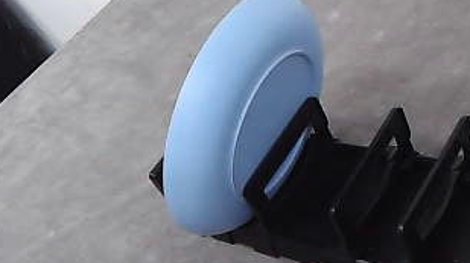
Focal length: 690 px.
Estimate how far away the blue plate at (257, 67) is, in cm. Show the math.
Actual size ≈ 18.4 cm
Opposite edges: (176, 221), (299, 1)
Apparent size = sqrt((299 - 176)^2 + (221 - 1)^2) = 252 px
Distance from the camera = focal length * actual size / apparent size = 690 * 18.4 / 252 = 50.4 cm
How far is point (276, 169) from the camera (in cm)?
53.3
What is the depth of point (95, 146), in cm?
77.7
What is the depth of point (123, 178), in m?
0.713
